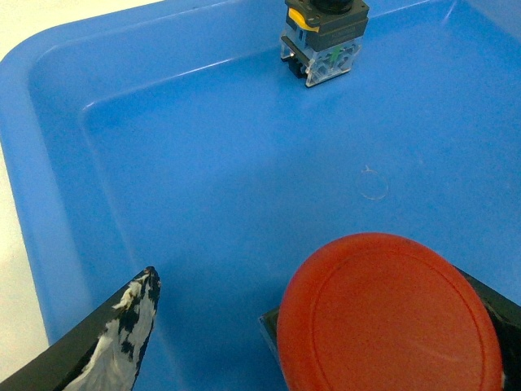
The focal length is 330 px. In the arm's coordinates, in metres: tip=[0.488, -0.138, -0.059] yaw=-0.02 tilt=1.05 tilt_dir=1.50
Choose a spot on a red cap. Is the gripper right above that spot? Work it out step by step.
Red cap: pixel (391, 317)
Where the gripper would land: (296, 277)
Error right in the picture ≈ 0.011 m
Error up in the picture ≈ -0.018 m
Picture right, in the arm's axes = (cos(yaw), sin(yaw)) = (cos(-0.02), sin(-0.02)) = (1.000, -0.020)
Picture up, in the arm's axes = (-sin(yaw), cos(yaw)) = (0.020, 1.000)
Move = error right * picture right + error up * picture up = 0.011 * (1.000, -0.020) + (-0.018) * (0.020, 1.000) = (0.011, -0.018) m
New position = tip + move = (0.488, -0.138) + (0.011, -0.018) = (0.499, -0.156) m
Distance to move = sqrt(0.011^2 + (-0.018)^2) = 0.021 m
Lined up (within 0.02 m)? 0.021 >= 0.02, so no
